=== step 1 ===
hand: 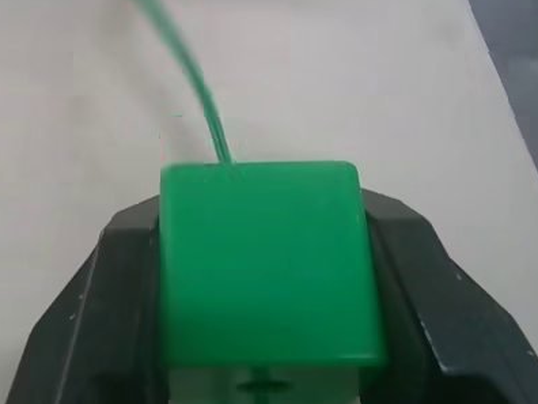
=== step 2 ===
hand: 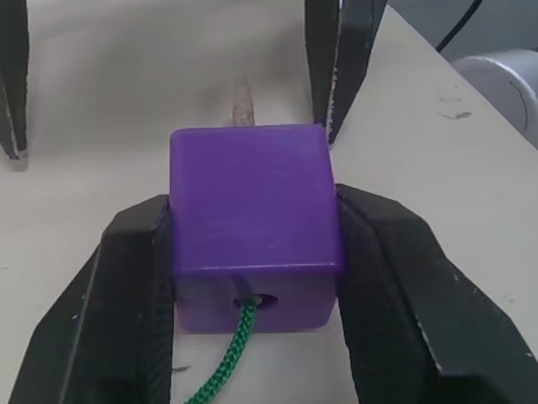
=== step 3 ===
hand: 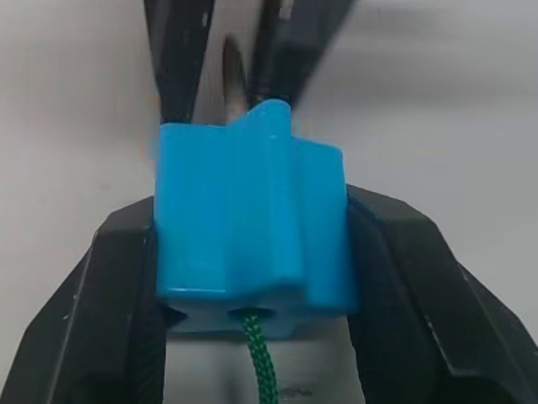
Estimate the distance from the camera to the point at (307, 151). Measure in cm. 8.8 centimeters.
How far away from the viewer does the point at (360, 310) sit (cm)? 8.1 centimeters from the camera.
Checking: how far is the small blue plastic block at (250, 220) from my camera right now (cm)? I'd estimate 7.9 centimeters.
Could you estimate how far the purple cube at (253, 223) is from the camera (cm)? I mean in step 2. The depth is 8.8 centimeters.
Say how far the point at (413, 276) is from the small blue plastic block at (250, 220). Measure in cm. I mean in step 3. 2.3 centimeters
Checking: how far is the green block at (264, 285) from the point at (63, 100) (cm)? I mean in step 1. About 6.3 centimeters.
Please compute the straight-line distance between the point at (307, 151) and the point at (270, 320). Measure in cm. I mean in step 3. My estimate is 2.7 centimeters.
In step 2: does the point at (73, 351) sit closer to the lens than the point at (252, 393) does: yep
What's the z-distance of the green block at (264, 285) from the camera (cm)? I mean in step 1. That's 7.1 centimeters.
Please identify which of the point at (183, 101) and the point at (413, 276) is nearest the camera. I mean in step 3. The point at (413, 276).
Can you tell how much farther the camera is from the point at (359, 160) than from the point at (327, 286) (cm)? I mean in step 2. Close to 4.1 centimeters.
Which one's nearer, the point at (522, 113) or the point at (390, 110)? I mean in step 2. The point at (390, 110) is in front.
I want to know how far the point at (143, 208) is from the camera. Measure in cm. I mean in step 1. Around 8.4 centimeters.
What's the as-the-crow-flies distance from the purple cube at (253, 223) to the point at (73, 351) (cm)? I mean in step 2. Estimated: 3.6 centimeters.
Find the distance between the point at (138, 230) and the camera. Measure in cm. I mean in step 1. 7.4 centimeters.
